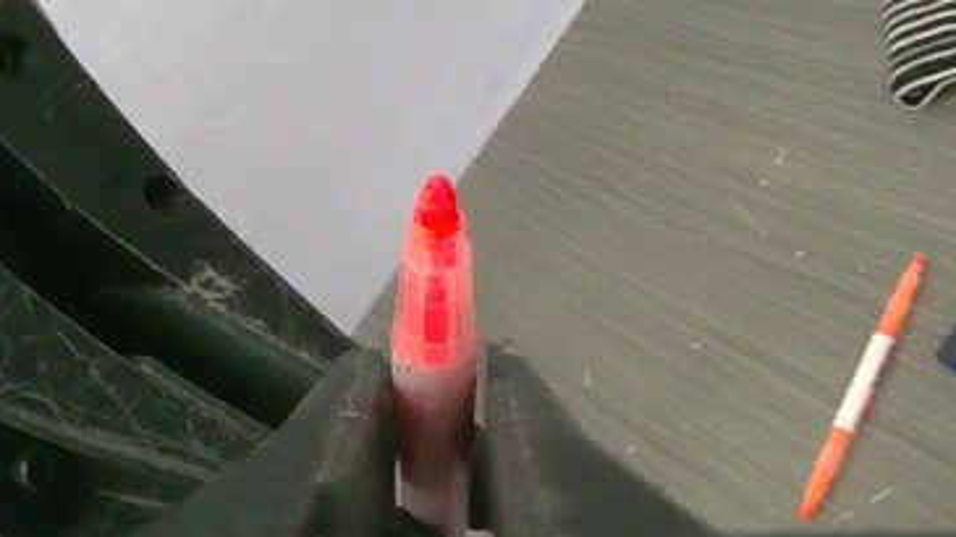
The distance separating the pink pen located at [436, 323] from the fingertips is 3 cm.
